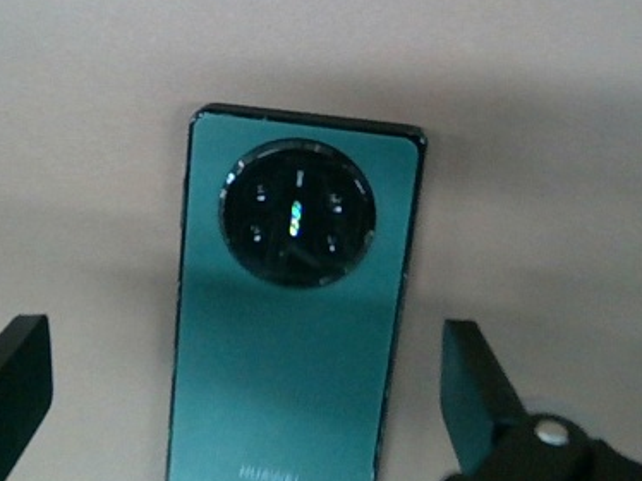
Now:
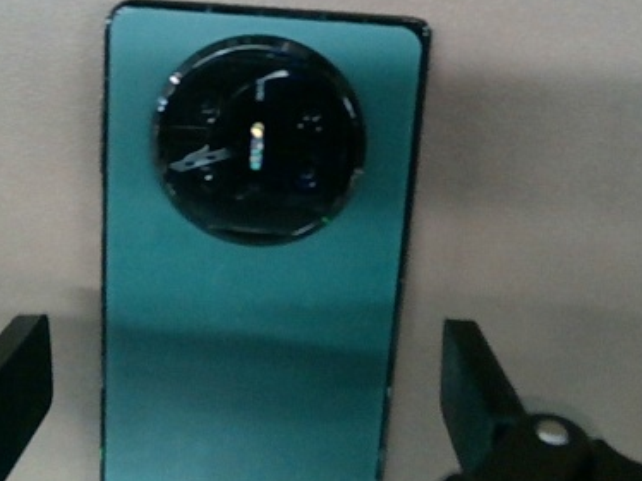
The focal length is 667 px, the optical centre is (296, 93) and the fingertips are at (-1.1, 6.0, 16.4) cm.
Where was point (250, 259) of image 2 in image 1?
[288, 299]
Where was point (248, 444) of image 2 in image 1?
[279, 433]
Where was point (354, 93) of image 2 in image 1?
[368, 181]
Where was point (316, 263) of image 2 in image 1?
[336, 303]
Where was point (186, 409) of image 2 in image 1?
[234, 405]
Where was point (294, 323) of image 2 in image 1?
[317, 347]
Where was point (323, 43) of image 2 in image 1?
[347, 146]
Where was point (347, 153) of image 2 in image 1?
[361, 225]
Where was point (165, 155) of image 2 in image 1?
[228, 222]
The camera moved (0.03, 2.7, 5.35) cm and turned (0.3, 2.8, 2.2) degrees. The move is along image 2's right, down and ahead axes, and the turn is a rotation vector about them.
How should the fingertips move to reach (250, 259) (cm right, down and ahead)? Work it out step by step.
In image 1: (288, 299)
Lens distortion: small
Corrected for the turn = (288, 299) rotated by (-0.3, -2.8, -2.2) degrees = (263, 304)
Shift in y = 304 - 259 = 45 px
Pixels from centre = 304 - 93 = 211 px
Depth = (focal length * move down - pixels from centre * move ahead) / shift = (667 * 2.7 - 211 * 5.35) / 45 = (1800.9 - 1128.85) / 45 = 672.05 / 45 = 14.9 cm
Right of the camera = (x - centre x) * depth / focal length = (250 - 296) * 14.9 / 667 = -1.0 cm
Down from the camera = (y - centre y) * depth / focal length = (259 - 93) * 14.9 / 667 = 3.7 cm
From the fingertips = (right, down, depth) - fingertips = (-1.0, 3.7, 14.9) - (-1.1, 6.0, 16.4) = (0.1, -2.3, -1.5) cm
Is that point where the fingertips would close? no
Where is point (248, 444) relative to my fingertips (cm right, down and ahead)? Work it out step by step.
In image 1: (279, 433)
Lens distortion: small, but the shift is too small to rely on once the turn is undone
Depth: about 16.4 cm
Right of the camera = (x - centre x) * depth / focal length = (248 - 296) * 16.4 / 667 = -1.2 cm
Down from the camera = (y - centre y) * depth / focal length = (444 - 93) * 16.4 / 667 = 8.6 cm
From the fingertips = (right, down, depth) - fingertips = (-1.2, 8.6, 16.4) - (-1.1, 6.0, 16.4) = (-0.1, 2.6, 0.0) cm
Is that point where the fingertips would close? no
